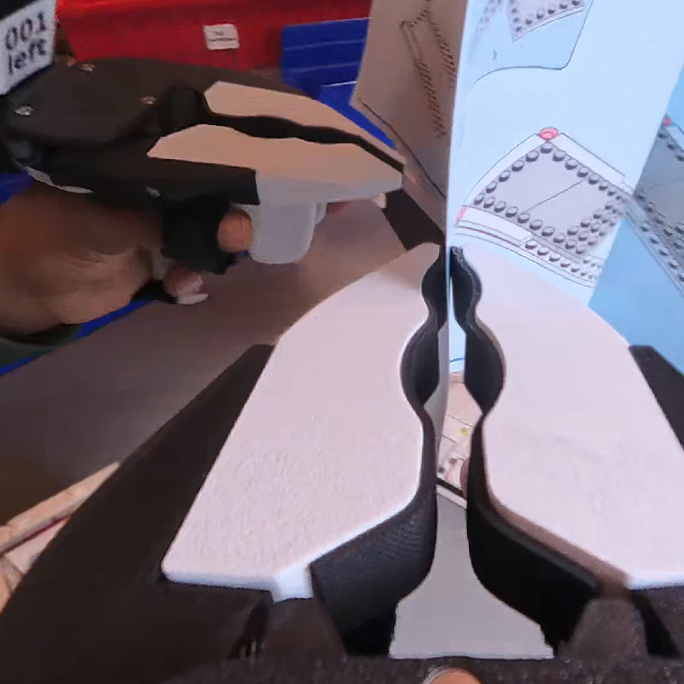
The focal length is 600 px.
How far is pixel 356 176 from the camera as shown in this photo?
0.761 feet

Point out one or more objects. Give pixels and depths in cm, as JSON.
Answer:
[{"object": "pale blue booklet page", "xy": [530, 67], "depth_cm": 12.7}]

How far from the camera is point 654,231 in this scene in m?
0.180

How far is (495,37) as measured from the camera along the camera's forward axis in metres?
0.120

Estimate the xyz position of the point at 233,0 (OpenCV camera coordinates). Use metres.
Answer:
(-0.133, -0.443, 0.778)

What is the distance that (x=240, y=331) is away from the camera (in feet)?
1.617

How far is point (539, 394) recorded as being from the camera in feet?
0.274

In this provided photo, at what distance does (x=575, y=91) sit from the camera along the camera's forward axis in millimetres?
131

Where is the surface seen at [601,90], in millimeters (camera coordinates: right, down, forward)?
(66, -64, 139)

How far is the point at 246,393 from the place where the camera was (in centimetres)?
9.2

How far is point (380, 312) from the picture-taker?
0.341 ft

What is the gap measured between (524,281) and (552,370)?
25 millimetres
